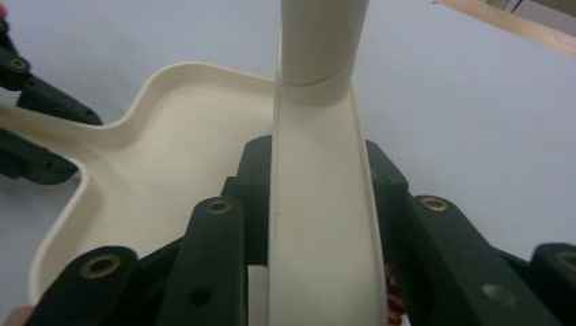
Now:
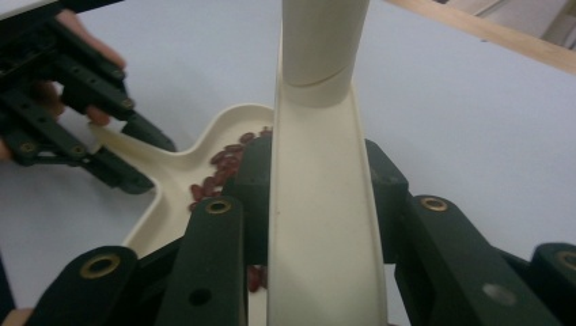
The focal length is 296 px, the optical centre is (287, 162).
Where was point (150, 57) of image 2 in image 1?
[56, 22]
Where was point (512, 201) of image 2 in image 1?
[476, 169]
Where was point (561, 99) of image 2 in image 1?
[513, 63]
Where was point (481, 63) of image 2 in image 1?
[436, 27]
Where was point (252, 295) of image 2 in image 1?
hidden
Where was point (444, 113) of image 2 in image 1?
[403, 79]
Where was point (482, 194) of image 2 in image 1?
[447, 164]
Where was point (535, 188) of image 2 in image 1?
[497, 154]
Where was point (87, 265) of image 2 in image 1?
on the gripper
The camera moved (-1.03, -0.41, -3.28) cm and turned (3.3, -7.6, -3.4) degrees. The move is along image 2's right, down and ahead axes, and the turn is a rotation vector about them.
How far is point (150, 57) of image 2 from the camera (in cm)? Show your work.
In image 1: (56, 22)
Lens distortion: small
Corrected for the turn = (56, 22) rotated by (-3.3, 7.6, 3.4) degrees = (125, 42)
Parallax in x = 125 - 150 = -25 px
Pixels from centre = 125 - 287 = -162 px
Depth = (focal length · move right - pixels from centre · move ahead) / parallax = (296 · (-1.03) - (-162) · (-3.28)) / (-25) = (-304.88 - 531.36) / (-25) = -836.24 / (-25) = 33.4 cm
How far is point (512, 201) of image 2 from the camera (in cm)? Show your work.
In image 1: (476, 169)
Lens distortion: small
Corrected for the turn = (476, 169) rotated by (-3.3, 7.6, 3.4) degrees = (536, 201)
Parallax in x = 536 - 512 = 24 px
Pixels from centre = 536 - 287 = 249 px
Depth = (focal length · move right - pixels from centre · move ahead) / parallax = (296 · (-1.03) - 249 · (-3.28)) / 24 = (-304.88 - (-816.72)) / 24 = 511.84 / 24 = 21.3 cm
